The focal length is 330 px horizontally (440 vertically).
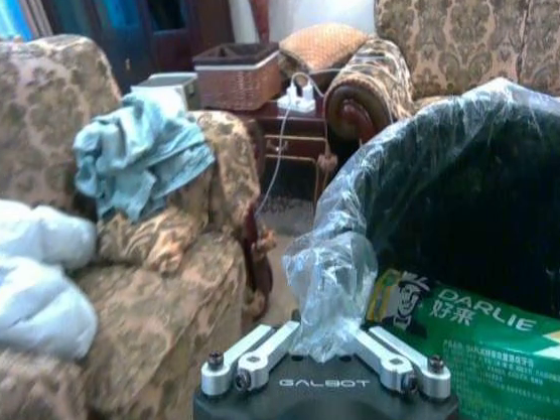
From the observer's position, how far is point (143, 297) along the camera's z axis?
100.9 centimetres

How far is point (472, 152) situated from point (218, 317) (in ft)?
3.119

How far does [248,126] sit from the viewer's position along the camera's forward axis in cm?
130.9

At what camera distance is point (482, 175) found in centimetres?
23.3

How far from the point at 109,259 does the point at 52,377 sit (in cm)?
50.0

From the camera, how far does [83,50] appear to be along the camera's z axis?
1.359 metres

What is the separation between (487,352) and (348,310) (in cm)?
9.3

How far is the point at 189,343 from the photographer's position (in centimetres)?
95.3

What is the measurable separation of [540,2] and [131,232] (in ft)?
6.566

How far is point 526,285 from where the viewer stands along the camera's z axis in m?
0.247

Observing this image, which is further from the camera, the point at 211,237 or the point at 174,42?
the point at 174,42

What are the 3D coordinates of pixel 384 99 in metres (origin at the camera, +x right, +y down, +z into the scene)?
(0.465, -0.371, 1.431)

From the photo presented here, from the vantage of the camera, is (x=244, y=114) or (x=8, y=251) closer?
(x=8, y=251)

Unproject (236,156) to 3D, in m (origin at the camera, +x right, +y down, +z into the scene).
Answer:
(-0.160, -0.149, 1.219)

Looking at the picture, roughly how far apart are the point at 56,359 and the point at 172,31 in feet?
6.813

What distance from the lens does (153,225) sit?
1.124 metres

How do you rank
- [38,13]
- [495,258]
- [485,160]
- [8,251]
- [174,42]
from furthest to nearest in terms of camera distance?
[38,13]
[174,42]
[8,251]
[495,258]
[485,160]

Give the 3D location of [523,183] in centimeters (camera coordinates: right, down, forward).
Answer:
(17.6, -1.4, 22.6)

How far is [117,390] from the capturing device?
82.6 centimetres

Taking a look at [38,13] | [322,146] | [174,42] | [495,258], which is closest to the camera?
[495,258]

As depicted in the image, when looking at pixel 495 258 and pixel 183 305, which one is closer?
pixel 495 258

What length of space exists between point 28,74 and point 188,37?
1.318 m

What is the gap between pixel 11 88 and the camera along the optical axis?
114.6 centimetres
